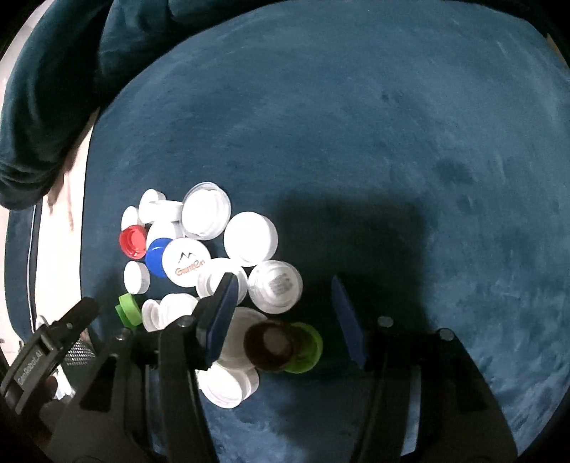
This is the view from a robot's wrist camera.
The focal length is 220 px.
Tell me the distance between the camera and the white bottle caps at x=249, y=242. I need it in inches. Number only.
4.8

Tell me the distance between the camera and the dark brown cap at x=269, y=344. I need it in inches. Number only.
4.1

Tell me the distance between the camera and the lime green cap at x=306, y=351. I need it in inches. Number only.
4.0

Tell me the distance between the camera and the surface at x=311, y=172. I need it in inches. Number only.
5.1

